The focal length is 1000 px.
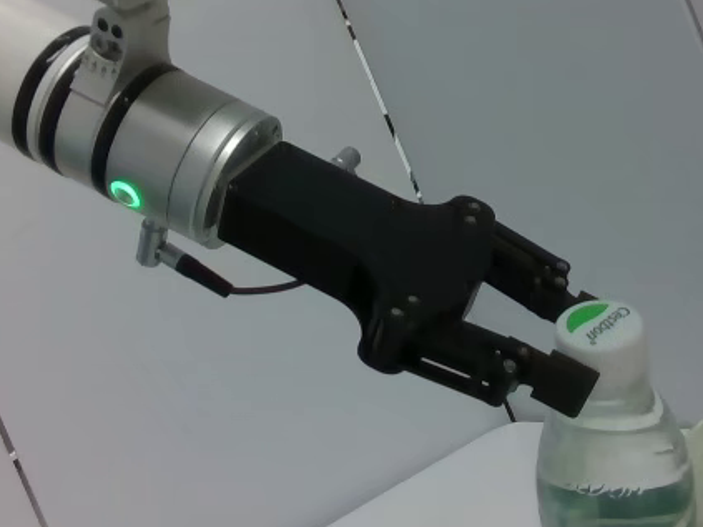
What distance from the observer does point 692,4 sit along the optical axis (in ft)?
1.86

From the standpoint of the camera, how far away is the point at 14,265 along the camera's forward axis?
816 millimetres

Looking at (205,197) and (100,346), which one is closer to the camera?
(205,197)

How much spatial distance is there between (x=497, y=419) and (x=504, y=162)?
0.908 feet

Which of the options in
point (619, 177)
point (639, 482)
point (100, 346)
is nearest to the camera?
point (639, 482)

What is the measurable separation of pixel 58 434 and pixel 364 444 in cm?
25.6

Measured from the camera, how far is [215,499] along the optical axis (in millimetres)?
857

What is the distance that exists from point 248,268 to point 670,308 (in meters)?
0.36

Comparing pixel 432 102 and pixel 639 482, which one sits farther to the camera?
pixel 432 102

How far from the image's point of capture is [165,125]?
0.40 m

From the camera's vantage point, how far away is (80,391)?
2.714ft

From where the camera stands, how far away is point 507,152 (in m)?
0.79

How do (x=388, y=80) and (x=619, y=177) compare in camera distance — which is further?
(x=388, y=80)

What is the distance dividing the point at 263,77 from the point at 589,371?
57.9cm

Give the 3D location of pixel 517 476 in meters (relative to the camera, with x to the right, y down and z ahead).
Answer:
(0.129, 0.165, 0.786)

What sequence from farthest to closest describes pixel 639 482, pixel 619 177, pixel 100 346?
pixel 100 346
pixel 619 177
pixel 639 482

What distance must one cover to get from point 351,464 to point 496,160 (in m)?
0.30

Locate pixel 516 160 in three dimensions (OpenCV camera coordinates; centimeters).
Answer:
(13.0, -8.1, 78.5)

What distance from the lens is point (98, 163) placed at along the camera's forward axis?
0.41 meters

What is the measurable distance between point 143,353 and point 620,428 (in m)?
0.53

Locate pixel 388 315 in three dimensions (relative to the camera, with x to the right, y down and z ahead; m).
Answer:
(0.014, 0.019, 0.376)

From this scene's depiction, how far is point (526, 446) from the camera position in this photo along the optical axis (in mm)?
854

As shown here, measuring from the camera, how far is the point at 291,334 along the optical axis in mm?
891
